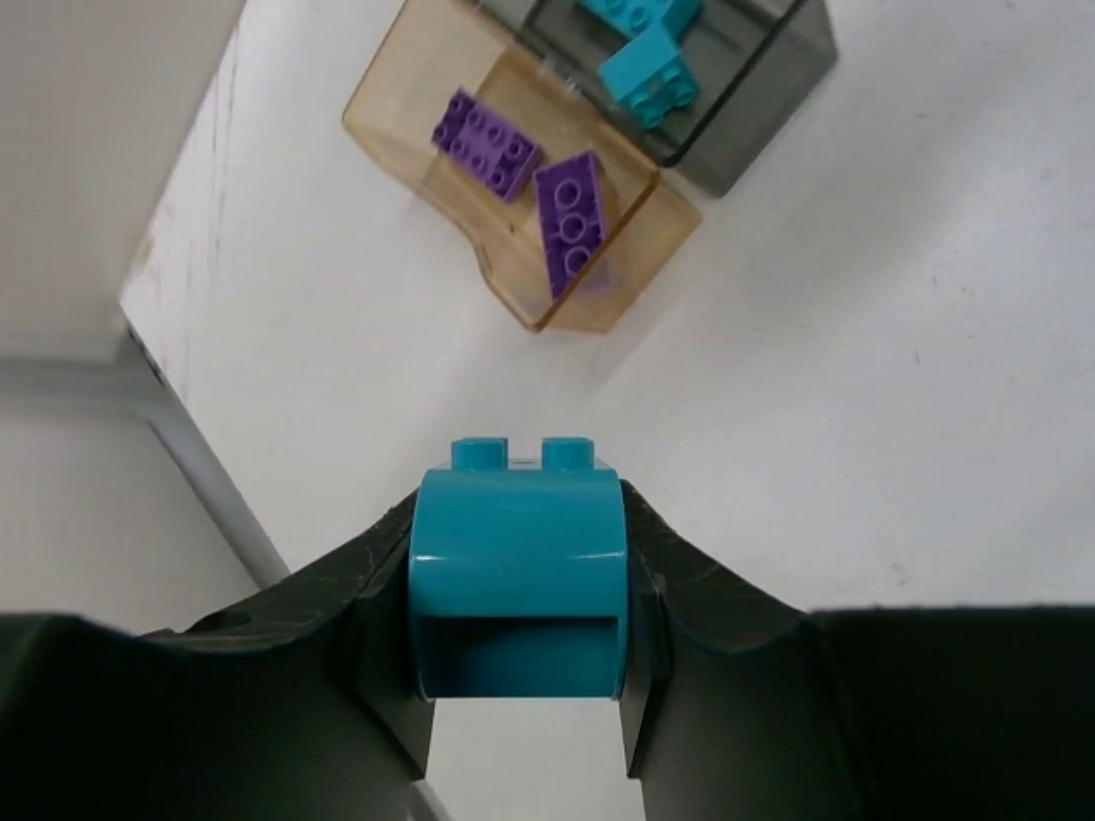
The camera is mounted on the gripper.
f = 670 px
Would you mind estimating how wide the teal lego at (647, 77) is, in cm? 3.0 cm
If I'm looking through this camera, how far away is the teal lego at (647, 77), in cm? 27.3 cm
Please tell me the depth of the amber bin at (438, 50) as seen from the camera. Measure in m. 0.325 m
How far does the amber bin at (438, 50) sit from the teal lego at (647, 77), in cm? 11.5 cm
